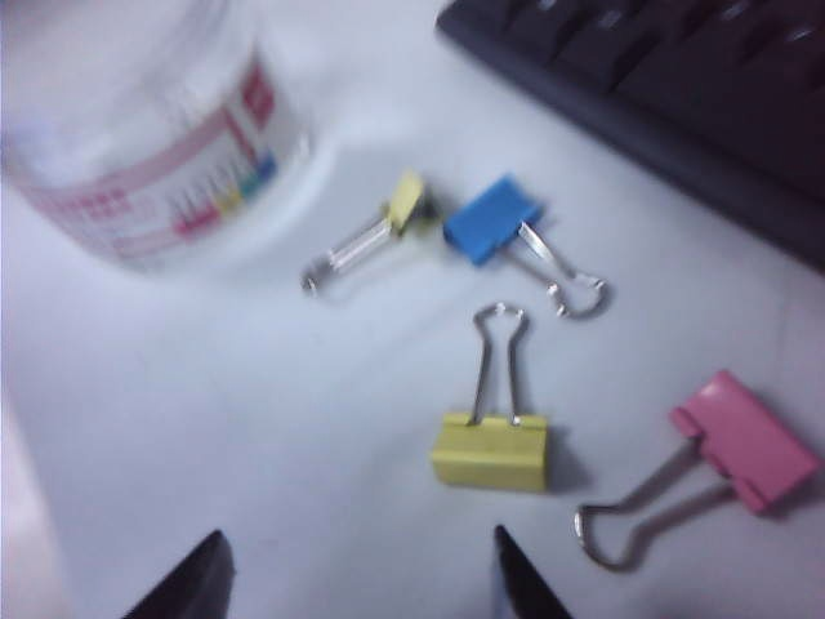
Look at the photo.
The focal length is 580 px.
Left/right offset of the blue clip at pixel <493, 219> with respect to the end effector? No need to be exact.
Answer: 3cm to the right.
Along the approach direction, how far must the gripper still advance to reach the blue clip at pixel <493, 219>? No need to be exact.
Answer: 10cm.
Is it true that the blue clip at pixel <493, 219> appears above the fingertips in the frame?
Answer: Yes.
